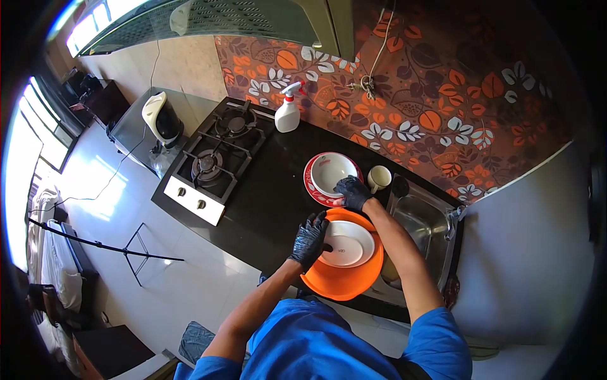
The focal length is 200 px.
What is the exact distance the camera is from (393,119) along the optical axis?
596mm

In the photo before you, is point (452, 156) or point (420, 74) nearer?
point (420, 74)

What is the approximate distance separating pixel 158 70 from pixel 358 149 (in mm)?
1313

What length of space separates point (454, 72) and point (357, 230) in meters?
0.54

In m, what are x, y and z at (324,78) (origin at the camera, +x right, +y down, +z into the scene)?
(0.065, -0.404, 0.575)

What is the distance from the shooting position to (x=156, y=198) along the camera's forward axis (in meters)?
0.65

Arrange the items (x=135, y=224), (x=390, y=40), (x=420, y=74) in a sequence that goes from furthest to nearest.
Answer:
(x=135, y=224), (x=420, y=74), (x=390, y=40)

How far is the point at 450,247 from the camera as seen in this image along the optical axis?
657mm

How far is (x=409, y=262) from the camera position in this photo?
1.113 ft

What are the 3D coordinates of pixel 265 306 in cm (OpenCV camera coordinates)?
(-8.8, 24.2, 37.8)

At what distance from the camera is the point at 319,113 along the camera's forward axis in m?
0.74

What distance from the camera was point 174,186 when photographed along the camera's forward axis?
0.65 metres

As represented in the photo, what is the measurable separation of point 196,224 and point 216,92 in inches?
26.87

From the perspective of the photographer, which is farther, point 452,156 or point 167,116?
point 167,116

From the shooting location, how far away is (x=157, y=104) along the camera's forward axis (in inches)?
23.42

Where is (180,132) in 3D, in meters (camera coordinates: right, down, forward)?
(-0.636, -0.328, 0.806)

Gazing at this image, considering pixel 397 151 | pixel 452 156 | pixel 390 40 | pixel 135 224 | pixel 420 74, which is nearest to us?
pixel 390 40

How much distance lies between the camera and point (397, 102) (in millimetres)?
527

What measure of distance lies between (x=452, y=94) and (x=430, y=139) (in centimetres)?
22.0

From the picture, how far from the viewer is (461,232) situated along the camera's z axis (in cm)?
70.3

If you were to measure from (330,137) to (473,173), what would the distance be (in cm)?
66.5

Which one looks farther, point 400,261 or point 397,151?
point 397,151

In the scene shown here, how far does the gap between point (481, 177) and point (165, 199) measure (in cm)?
131.4
